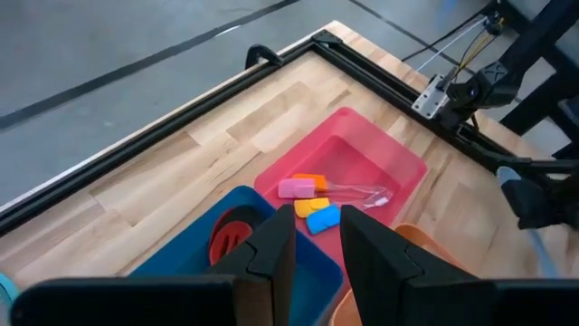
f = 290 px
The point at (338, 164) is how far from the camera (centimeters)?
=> about 54.5 centimeters
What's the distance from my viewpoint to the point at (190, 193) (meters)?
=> about 0.451 meters
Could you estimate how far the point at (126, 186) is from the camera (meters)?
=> about 0.434 meters
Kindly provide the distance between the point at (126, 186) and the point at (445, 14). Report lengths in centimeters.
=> about 355.6 centimeters
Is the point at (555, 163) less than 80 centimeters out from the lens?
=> yes
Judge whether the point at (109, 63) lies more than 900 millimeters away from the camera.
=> yes
